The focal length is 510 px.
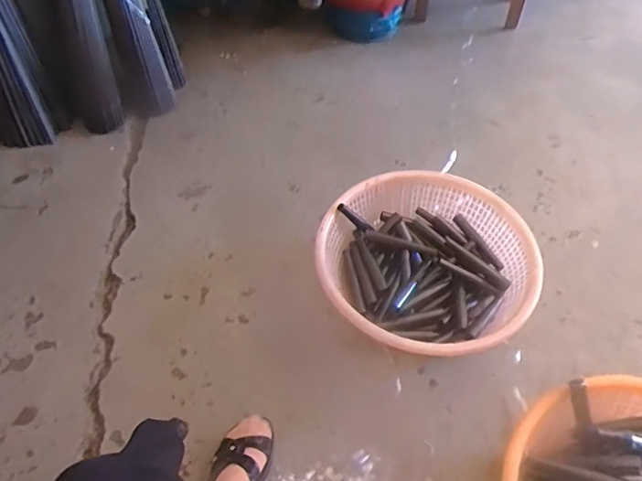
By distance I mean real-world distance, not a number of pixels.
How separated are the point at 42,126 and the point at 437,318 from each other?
1.130 meters

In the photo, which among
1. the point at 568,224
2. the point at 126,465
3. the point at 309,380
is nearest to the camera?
the point at 126,465

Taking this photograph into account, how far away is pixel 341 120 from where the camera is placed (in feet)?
4.417

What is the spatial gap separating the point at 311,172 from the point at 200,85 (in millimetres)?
440

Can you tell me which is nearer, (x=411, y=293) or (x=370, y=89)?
(x=411, y=293)

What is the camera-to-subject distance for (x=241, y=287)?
1.049 m

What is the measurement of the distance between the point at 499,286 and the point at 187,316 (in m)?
0.607

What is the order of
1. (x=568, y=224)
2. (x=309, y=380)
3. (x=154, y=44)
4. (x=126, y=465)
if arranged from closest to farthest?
(x=126, y=465) < (x=309, y=380) < (x=568, y=224) < (x=154, y=44)

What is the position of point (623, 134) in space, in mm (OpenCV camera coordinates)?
(765, -267, 1293)

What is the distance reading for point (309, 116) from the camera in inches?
52.95

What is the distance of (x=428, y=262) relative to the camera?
100.2 centimetres

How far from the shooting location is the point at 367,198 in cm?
106.5

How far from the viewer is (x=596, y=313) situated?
100.6cm

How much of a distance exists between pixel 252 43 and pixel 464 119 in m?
0.696

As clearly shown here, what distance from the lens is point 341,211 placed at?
1.008m

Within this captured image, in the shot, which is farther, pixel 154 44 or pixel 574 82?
pixel 574 82

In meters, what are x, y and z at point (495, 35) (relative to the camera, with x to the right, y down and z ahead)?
(0.531, -0.626, 1.558)

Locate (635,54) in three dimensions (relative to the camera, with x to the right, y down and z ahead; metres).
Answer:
(0.921, -0.546, 1.498)

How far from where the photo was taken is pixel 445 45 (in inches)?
61.65

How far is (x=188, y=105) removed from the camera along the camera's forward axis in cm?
136.5

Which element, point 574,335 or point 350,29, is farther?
point 350,29

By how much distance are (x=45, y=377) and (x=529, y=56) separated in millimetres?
1467

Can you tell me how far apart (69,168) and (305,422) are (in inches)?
31.62
